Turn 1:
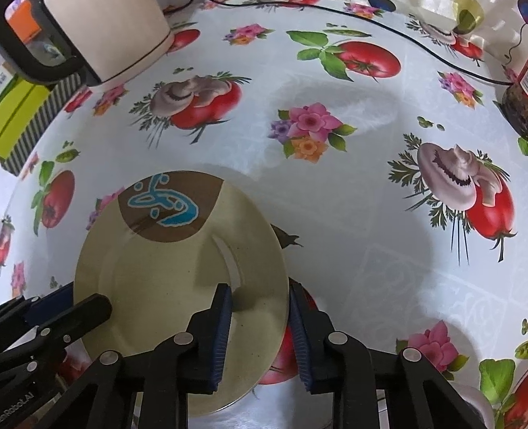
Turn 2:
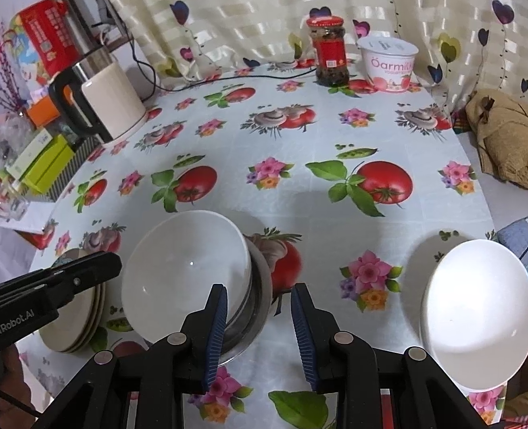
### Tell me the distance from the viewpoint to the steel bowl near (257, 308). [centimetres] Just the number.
17.1

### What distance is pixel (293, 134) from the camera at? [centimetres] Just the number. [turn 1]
16.8

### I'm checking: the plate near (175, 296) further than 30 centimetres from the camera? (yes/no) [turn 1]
No.

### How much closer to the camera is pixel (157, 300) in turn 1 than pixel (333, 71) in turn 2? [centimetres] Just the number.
24.9

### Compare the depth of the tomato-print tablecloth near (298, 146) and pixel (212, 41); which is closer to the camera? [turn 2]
tomato-print tablecloth near (298, 146)

